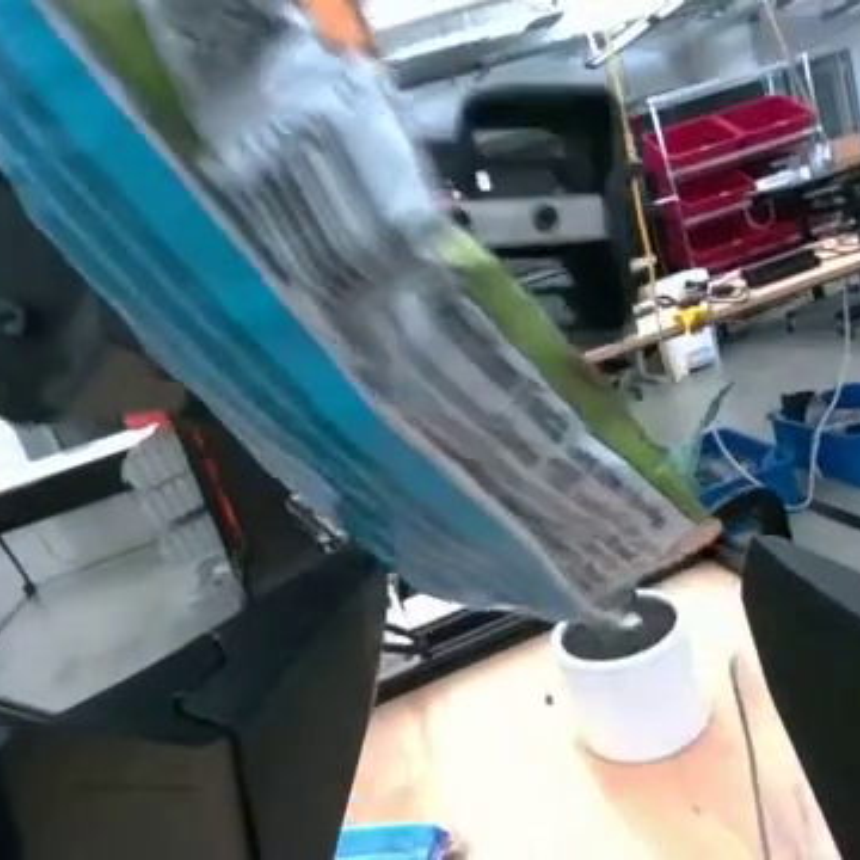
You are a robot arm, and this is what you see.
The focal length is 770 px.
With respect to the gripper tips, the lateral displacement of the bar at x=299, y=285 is 2.9 cm left.
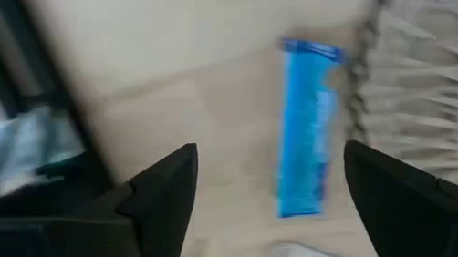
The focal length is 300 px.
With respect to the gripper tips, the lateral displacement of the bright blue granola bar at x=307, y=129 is 3.7 cm right.
